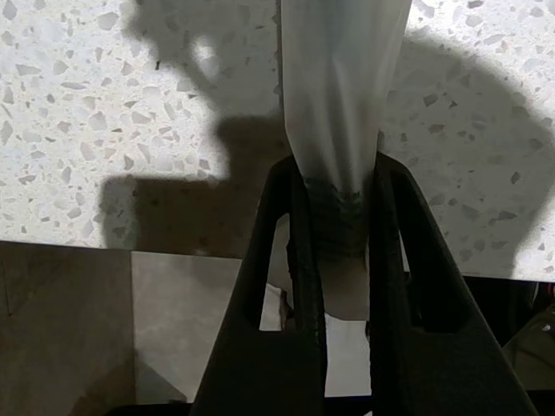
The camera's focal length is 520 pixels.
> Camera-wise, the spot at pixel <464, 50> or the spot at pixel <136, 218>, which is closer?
spot at pixel <464, 50>
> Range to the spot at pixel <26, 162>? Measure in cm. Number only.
14.0
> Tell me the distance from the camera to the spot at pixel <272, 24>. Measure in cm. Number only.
12.4
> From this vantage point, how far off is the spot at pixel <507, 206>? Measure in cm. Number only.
13.8
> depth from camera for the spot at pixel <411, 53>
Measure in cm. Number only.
12.5
